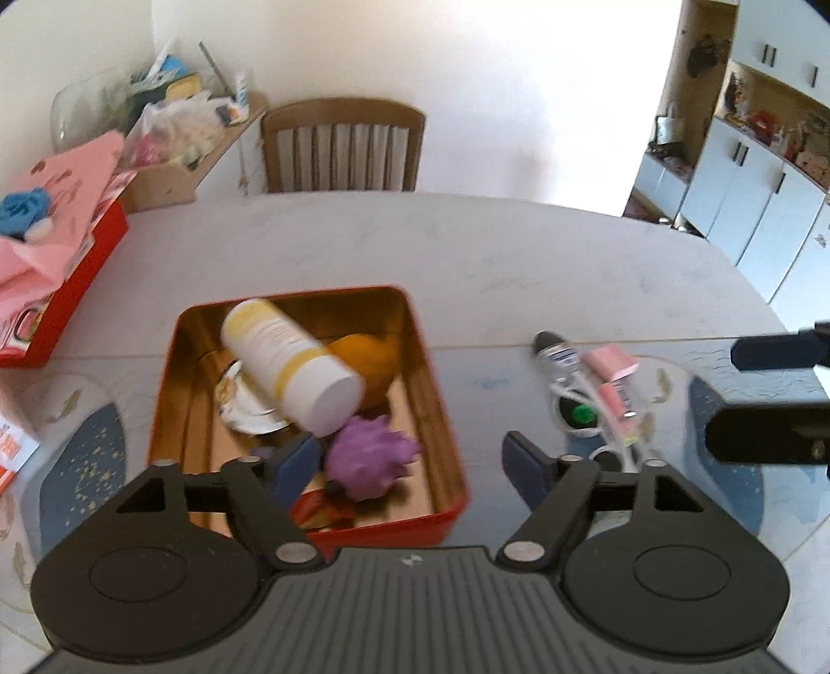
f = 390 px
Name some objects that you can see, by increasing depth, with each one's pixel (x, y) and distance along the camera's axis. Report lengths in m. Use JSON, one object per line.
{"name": "white cylindrical container", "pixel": [309, 385], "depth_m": 0.208}
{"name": "purple toy", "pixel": [365, 457], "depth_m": 0.211}
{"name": "red box", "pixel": [182, 432], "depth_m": 0.244}
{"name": "pink eraser", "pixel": [608, 392], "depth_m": 0.306}
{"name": "pink eraser", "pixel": [609, 362], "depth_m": 0.332}
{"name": "plastic bag", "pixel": [183, 131], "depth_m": 0.519}
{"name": "white cabinet", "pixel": [222, 181], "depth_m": 0.645}
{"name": "wooden chair", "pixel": [328, 143], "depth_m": 0.986}
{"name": "white cabinet", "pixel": [666, 191], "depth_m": 2.225}

